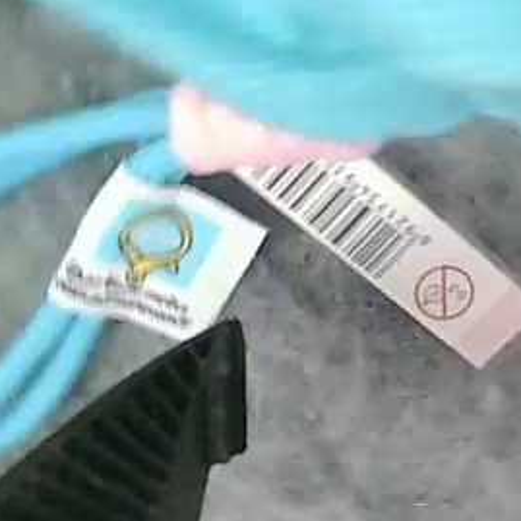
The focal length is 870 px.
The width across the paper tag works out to 16 millimeters.
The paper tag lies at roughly 145 millimeters from the camera.
